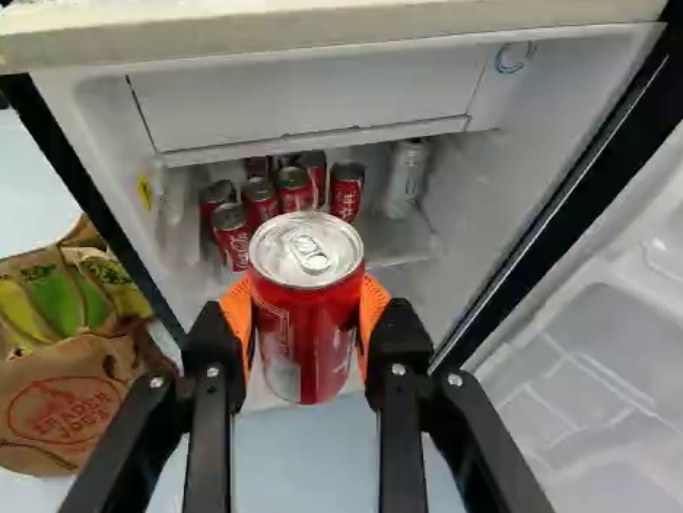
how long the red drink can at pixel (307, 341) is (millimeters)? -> 109
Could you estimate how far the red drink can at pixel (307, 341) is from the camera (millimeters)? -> 169
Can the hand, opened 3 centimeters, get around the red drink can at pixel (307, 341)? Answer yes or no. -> no
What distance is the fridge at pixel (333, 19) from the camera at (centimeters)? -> 20.1
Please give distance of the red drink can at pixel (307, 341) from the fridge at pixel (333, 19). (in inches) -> 7.0
